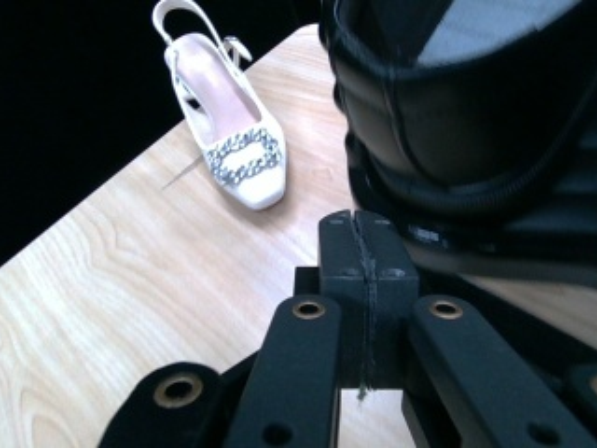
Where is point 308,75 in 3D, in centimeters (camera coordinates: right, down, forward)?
(1.2, -16.5, 45.0)

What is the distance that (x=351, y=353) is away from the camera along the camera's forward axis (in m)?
0.085

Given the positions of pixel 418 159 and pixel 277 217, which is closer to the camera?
pixel 418 159

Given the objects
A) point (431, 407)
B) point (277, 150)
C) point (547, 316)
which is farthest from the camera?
point (277, 150)

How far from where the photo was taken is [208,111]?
1.311ft

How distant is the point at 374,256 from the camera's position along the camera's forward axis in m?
0.089

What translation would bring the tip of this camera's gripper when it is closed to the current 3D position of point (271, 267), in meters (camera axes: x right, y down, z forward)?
(-0.035, 0.027, 0.201)

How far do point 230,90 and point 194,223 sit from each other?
0.138 m

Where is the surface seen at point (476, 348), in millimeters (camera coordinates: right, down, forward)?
(28, 19, 62)

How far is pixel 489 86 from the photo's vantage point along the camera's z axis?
0.103 m

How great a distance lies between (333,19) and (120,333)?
0.287m

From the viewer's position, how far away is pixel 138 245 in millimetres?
368

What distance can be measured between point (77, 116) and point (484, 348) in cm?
58.6

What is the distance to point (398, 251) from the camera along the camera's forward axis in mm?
91

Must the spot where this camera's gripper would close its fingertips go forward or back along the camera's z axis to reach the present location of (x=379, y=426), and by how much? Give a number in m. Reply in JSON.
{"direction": "forward", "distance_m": 0.116}

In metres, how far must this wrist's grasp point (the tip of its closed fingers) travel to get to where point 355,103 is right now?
0.047

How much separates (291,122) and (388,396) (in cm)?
27.5

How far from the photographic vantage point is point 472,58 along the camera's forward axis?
0.097 m

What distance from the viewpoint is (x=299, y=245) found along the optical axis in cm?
31.7

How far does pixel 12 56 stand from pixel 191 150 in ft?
0.798

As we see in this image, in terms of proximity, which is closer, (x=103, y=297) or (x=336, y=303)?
(x=336, y=303)

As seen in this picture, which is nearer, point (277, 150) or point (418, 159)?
point (418, 159)

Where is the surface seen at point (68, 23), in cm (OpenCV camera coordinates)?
(-27.2, -23.8, 49.1)

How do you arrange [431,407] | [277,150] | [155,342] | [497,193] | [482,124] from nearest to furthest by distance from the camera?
[431,407], [482,124], [497,193], [155,342], [277,150]

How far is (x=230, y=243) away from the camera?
0.338 meters

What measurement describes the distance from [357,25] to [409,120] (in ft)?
0.105

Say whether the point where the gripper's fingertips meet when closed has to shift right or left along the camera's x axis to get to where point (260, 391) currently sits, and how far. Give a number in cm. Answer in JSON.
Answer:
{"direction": "left", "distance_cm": 2.0}
